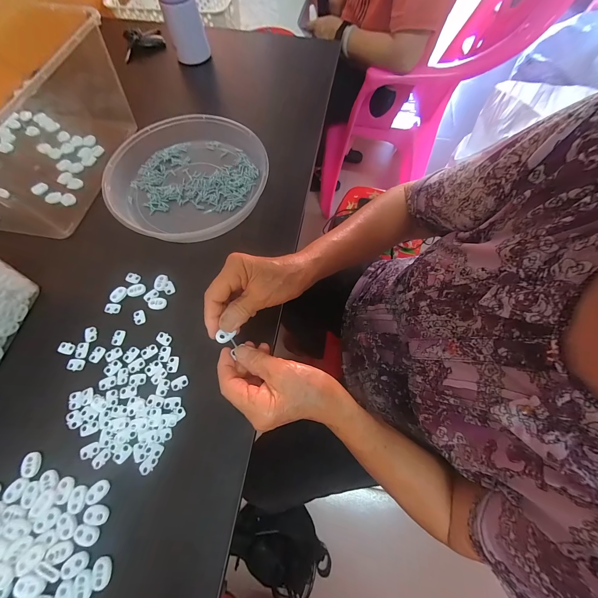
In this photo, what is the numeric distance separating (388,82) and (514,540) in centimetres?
101.8

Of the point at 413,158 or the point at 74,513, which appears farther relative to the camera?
the point at 413,158

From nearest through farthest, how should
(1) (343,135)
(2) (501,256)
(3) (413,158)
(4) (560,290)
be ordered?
(4) (560,290), (2) (501,256), (1) (343,135), (3) (413,158)

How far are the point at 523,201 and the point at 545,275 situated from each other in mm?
63

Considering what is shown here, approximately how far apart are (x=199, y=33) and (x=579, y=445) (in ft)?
2.628

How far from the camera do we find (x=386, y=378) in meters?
0.337

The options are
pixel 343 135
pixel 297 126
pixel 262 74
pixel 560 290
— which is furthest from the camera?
pixel 343 135

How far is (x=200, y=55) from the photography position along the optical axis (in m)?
0.547

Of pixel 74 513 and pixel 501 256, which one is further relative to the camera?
pixel 74 513

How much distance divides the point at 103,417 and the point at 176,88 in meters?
0.749

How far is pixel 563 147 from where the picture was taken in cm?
18.2

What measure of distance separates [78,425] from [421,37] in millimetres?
1044

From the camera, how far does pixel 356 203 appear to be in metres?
0.806

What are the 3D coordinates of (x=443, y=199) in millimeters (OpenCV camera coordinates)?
(155, -107, 280)

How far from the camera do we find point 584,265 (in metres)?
0.157

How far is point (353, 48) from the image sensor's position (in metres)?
0.772

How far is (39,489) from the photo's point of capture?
0.256m

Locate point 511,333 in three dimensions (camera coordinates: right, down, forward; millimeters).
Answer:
(159, 26, 196)

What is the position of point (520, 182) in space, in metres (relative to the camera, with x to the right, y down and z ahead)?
(0.177, -0.093, 0.209)

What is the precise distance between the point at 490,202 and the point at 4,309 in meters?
0.529

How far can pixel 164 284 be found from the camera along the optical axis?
348 millimetres

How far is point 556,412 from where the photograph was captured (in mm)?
160
